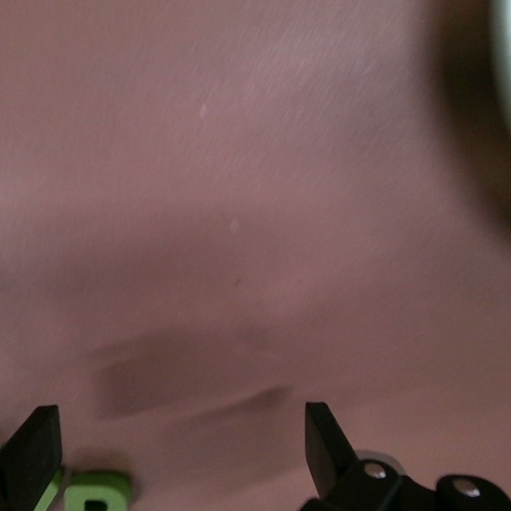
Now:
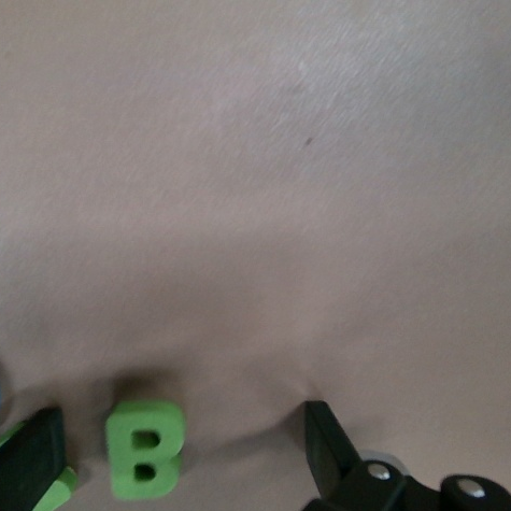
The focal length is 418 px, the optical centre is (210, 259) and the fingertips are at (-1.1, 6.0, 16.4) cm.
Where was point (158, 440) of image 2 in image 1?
[106, 508]
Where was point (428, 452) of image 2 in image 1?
out of view
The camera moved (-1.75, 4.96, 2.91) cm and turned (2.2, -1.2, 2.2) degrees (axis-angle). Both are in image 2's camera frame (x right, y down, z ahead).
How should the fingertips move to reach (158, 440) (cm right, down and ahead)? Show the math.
Match in image 1: (106, 508)
Lens distortion: small
Without the rotation = (106, 508) rotated by (-2.2, 1.2, -2.2) degrees = (123, 533)
Parallax in y = 533 − 440 = 93 px
Pixels from centre = 533 − 259 = 274 px
Depth = (focal length × move down − pixels from centre × move ahead) ÷ parallax = (418 × 4.96 − 274 × 2.91) ÷ 93 = (2073.28 − 797.34) ÷ 93 = 1275.94 ÷ 93 = 13.7 cm
Right of the camera = (x − centre x) × depth ÷ focal length = (158 − 210) × 13.7 ÷ 418 = -1.7 cm
Down from the camera = (y − centre y) × depth ÷ focal length = (440 − 259) × 13.7 ÷ 418 = 5.9 cm
Offset = (right, down, depth) − fingertips = (-1.7, 5.9, 13.7) − (-1.1, 6.0, 16.4) = (-0.6, -0.1, -2.7) cm
Would the fingertips close on that exact spot? maybe
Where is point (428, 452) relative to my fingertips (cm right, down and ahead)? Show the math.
Match in image 1: out of view, so can't triangulate
Depth ≈ 14.6 cm
Right of the camera = (x − centre x) × depth ÷ focal length = (428 − 210) × 14.6 ÷ 418 = 7.6 cm
Down from the camera = (y − centre y) × depth ÷ focal length = (452 − 259) × 14.6 ÷ 418 = 6.7 cm
Offset = (right, down, depth) − fingertips = (7.6, 6.7, 14.6) − (-1.1, 6.0, 16.4) = (8.7, 0.7, -1.8) cm
Would the fingertips close on that exact spot? no
